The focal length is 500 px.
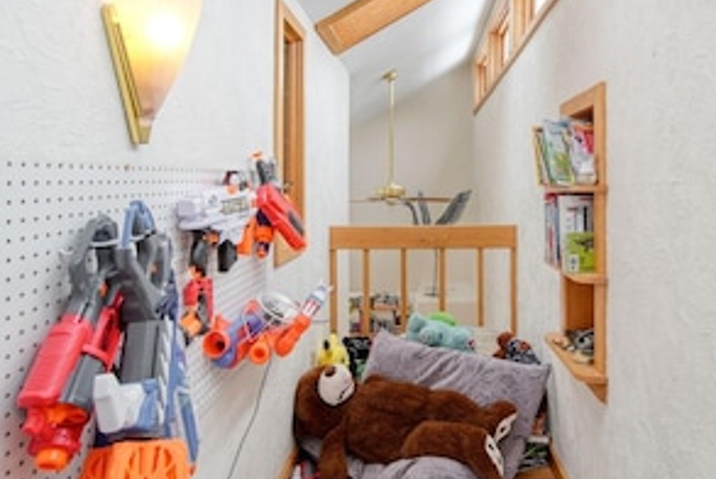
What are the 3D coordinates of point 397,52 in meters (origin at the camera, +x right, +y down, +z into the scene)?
(0.33, -1.39, 3.50)

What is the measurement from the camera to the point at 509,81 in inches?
113

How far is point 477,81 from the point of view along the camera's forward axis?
14.9 ft

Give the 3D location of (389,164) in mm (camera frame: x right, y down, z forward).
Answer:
(403, -808, 5038)

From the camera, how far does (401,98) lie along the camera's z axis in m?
4.90

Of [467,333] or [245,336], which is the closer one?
[245,336]

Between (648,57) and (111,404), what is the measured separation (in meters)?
1.16

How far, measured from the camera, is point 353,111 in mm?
4435

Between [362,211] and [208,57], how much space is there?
405 cm

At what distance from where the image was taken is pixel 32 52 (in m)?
0.67

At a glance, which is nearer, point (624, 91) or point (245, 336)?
point (624, 91)

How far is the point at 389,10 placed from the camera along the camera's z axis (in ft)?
8.85

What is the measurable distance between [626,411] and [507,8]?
258 cm

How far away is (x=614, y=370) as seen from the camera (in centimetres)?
131

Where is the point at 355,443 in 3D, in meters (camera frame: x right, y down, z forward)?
(0.04, 0.75, 2.08)

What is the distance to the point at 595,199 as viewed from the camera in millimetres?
1353

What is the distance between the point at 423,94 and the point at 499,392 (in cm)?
367

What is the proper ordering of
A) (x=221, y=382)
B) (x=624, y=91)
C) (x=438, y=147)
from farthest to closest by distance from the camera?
(x=438, y=147) > (x=221, y=382) > (x=624, y=91)

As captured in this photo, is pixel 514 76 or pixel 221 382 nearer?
pixel 221 382

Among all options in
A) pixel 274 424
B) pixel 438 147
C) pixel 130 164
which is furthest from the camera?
pixel 438 147

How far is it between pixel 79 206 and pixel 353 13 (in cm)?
200

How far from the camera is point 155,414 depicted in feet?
2.43

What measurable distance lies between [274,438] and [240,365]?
545mm
